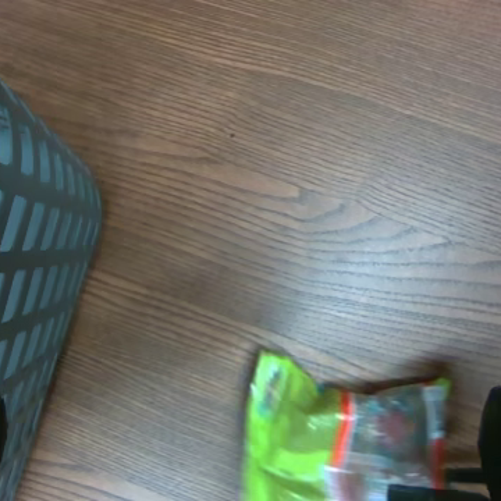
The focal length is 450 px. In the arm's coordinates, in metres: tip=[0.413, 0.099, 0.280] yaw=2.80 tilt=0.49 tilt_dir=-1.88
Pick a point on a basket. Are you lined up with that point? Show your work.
Basket: at (2, 235)
Going straight down, the gripper lands at: (241, 304)
Gap right in the image ~ -0.100 m
Gap up in the image ~ 0.043 m
Image right, in the arm's axes = (cos(yaw), sin(yaw)) = (cos(2.80), sin(2.80)) = (-0.942, 0.335)
Image up, in the arm's axes = (-sin(yaw), cos(yaw)) = (-0.335, -0.942)
Move = gap right * image right + gap up * image up = -0.100 * (-0.942, 0.335) + 0.043 * (-0.335, -0.942) = (0.080, -0.074) m
New position = tip + move = (0.413, 0.099) + (0.080, -0.074) = (0.493, 0.025) m
Distance to move = sqrt(0.080**2 + (-0.074)**2) = 0.109 m
Lined up (within 0.02 m)? 0.109 >= 0.02, so no
